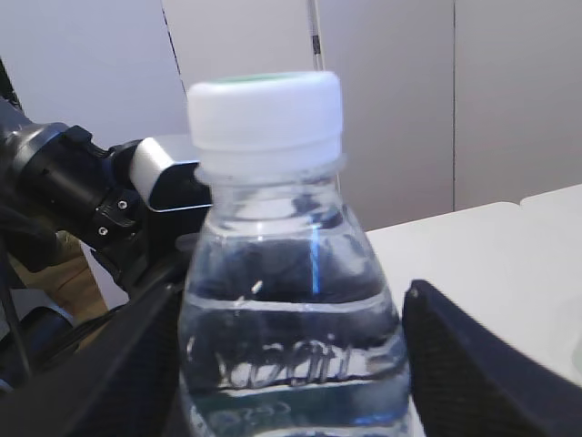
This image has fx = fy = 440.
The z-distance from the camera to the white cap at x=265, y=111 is 0.094 meters.
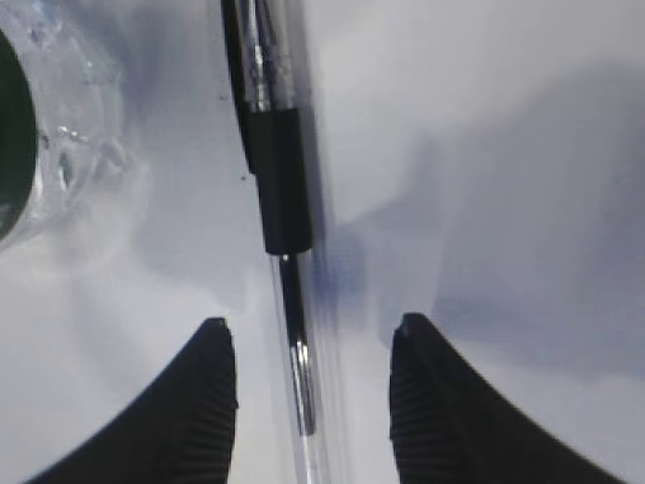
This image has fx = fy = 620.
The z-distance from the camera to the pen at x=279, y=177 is 0.125 meters.
